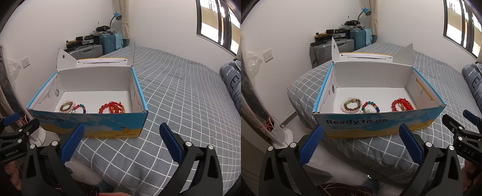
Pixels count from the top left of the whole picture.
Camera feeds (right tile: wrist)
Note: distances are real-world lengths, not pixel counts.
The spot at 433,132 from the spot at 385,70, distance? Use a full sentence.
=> A string stretched from the spot at 433,132 to the spot at 385,70 would measure 30.4 centimeters.
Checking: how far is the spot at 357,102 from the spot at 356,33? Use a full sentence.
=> The direct distance between the spot at 357,102 and the spot at 356,33 works out to 94.8 centimeters.
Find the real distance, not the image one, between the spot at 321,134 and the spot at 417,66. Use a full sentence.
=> The distance separating the spot at 321,134 and the spot at 417,66 is roughly 92.5 centimeters.
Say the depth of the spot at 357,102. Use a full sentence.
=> Seen from the camera, the spot at 357,102 lies at a depth of 33.4 centimeters.
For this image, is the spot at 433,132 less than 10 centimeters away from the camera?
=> no
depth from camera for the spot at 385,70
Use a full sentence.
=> The spot at 385,70 appears at a camera distance of 36.0 centimeters.
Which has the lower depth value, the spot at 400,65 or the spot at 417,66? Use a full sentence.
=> Between the spot at 400,65 and the spot at 417,66, the one that comes first in depth is the spot at 400,65.
